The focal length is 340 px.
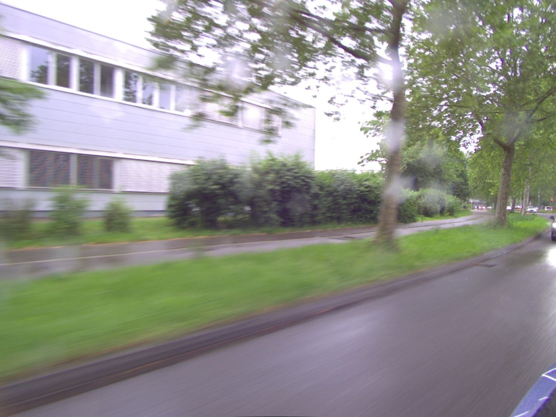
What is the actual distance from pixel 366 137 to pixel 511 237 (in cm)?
2366

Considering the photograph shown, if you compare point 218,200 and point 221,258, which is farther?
point 218,200

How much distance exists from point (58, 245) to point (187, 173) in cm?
619

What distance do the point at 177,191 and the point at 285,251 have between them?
660 centimetres

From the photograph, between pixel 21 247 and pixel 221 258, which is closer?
pixel 221 258

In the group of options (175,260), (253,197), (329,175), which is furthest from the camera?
(329,175)

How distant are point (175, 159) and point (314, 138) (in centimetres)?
1443

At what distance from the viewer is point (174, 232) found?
12.7 m

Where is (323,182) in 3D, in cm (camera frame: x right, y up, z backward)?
(239, 133, -1838)

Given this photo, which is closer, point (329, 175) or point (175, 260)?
point (175, 260)

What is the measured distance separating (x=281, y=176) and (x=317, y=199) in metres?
2.26

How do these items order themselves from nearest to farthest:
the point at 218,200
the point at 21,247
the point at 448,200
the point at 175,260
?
1. the point at 175,260
2. the point at 21,247
3. the point at 218,200
4. the point at 448,200

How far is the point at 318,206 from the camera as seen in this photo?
18.0 meters

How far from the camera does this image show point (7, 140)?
52.2 ft

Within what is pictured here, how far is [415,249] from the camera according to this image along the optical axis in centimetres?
971

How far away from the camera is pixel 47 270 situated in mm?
6334

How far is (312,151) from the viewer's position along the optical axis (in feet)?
103

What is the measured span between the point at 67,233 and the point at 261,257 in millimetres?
7083

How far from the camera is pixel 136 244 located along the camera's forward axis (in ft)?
34.3

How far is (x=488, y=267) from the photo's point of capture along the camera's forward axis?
8.90m

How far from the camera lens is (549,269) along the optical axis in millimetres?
8406

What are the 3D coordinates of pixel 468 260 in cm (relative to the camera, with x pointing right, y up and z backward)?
(511, -135, -931)

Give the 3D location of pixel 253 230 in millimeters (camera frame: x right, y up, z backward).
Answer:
(-1060, -906, -14855)
